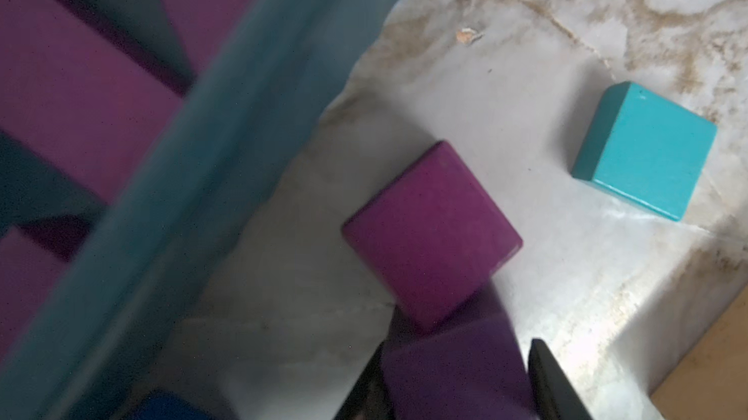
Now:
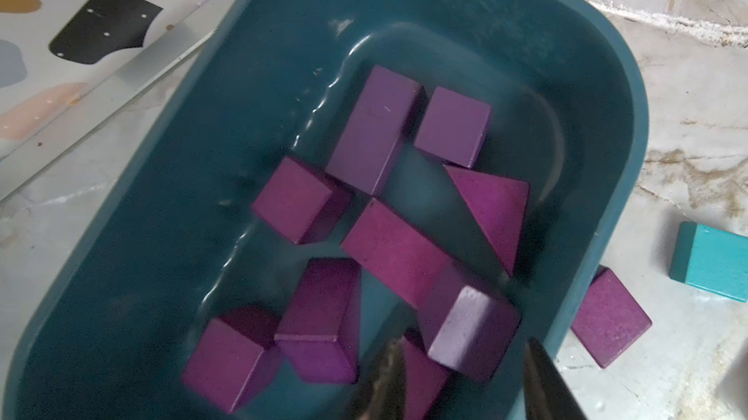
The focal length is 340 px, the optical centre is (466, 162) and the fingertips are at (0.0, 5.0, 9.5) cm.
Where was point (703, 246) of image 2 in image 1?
[633, 122]
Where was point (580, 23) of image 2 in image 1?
out of view
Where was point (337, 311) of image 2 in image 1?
out of view
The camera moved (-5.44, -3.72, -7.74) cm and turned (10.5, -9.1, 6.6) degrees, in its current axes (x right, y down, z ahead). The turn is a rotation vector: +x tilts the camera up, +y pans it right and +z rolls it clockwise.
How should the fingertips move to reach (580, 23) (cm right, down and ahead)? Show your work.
Same point in image 1: out of view, so can't triangulate
Depth by eye ~ 12.5 cm
Right of the camera ~ 4.2 cm
Down from the camera ~ -4.8 cm
Offset = (right, down, depth) - fingertips = (4.2, -4.8, 12.5) - (0.0, 5.0, 9.5) = (4.2, -9.8, 3.0) cm
Would closing now pinch that exact spot? no
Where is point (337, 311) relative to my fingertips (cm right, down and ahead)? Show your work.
Same point in image 1: out of view, so can't triangulate
Depth by eye ~ 15.6 cm
Right of the camera ~ -5.9 cm
Down from the camera ~ 6.4 cm
Offset = (right, down, depth) - fingertips = (-5.9, 6.4, 15.6) - (0.0, 5.0, 9.5) = (-5.9, 1.4, 6.1) cm
Would closing now pinch that exact spot? no
